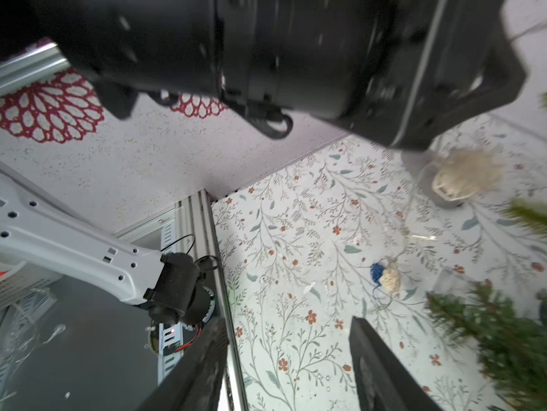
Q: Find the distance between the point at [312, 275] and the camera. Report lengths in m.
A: 0.427 metres.
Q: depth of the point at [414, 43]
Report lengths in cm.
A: 6.6 centimetres.
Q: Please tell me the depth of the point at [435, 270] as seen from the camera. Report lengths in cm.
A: 36.8 centimetres.
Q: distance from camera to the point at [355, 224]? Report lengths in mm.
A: 461 millimetres.
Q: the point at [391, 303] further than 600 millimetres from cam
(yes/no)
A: No.
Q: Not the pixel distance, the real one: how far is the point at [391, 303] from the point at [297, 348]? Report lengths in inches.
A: 6.5 inches.
